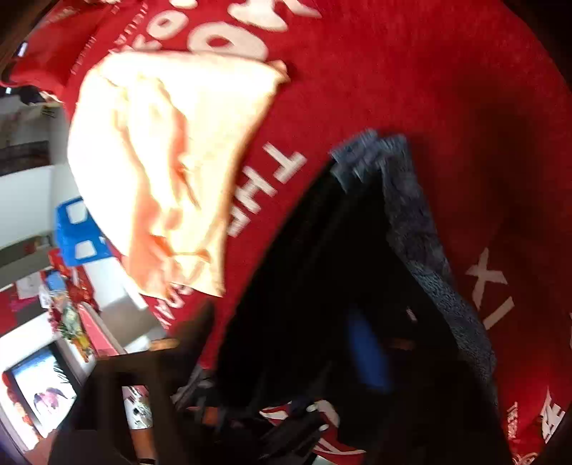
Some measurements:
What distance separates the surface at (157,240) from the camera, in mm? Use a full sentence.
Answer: Seen from the camera, the surface at (157,240) lies at a depth of 231 mm.
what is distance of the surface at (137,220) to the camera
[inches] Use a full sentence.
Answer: From where the picture was taken, the surface at (137,220) is about 8.7 in away.
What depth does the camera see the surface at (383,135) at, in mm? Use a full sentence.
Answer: In camera coordinates, the surface at (383,135) has a depth of 161 mm.
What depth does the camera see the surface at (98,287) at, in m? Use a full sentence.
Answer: Measured from the camera, the surface at (98,287) is 1.090 m away.
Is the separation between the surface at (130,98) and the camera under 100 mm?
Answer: No.
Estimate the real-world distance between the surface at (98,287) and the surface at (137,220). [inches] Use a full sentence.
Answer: The surface at (98,287) and the surface at (137,220) sit about 55.7 in from each other.
